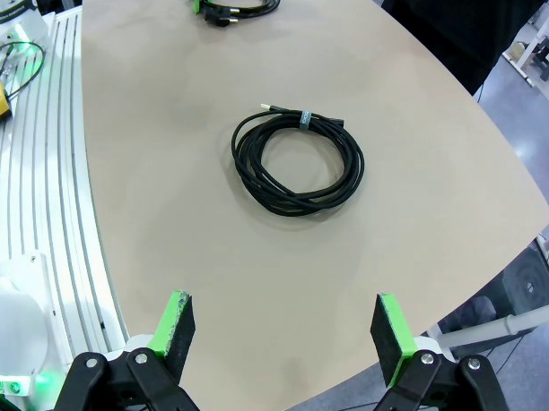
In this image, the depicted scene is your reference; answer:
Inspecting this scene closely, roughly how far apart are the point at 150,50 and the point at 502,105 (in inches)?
98.57

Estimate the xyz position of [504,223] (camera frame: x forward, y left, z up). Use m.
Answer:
(0.362, -0.313, -0.023)

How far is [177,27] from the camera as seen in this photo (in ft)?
1.546

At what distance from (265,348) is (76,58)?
76.7 cm

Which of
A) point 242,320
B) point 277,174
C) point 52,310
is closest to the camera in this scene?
point 242,320

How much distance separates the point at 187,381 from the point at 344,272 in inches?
7.11

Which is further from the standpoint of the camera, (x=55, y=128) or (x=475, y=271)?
(x=55, y=128)

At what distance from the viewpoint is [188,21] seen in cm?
48.2

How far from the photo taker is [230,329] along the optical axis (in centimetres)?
27.5

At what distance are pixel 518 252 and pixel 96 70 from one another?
0.659 m

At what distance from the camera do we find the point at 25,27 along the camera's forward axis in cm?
58.1

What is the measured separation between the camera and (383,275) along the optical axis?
313mm

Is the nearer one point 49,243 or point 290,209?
point 290,209

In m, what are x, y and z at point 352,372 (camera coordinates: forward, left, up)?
(0.267, -0.073, -0.154)

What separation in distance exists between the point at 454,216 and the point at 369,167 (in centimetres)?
12.4

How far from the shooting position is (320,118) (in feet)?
1.225

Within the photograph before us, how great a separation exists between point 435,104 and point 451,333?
3.014ft

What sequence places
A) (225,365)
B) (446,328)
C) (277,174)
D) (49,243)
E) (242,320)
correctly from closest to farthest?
1. (225,365)
2. (242,320)
3. (277,174)
4. (49,243)
5. (446,328)

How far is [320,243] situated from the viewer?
0.322 metres

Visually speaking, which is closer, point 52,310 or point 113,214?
point 113,214

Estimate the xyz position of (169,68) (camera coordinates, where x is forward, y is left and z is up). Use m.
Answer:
(0.420, 0.149, 0.197)

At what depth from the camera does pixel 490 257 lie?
0.336 m

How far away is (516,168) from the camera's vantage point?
0.412 metres
